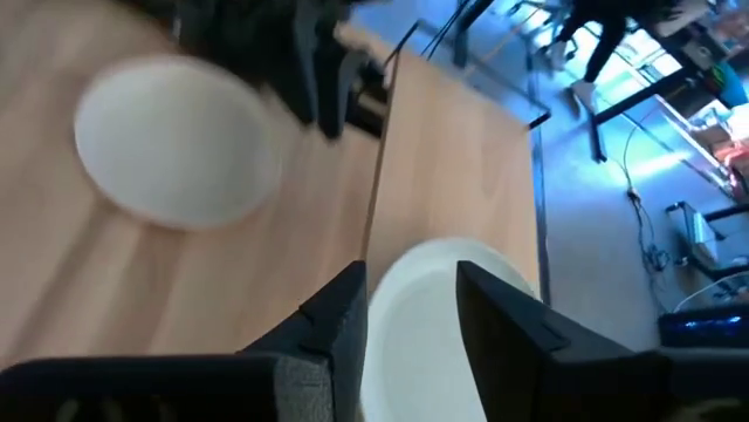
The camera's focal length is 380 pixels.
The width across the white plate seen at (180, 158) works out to 180 millimetres.
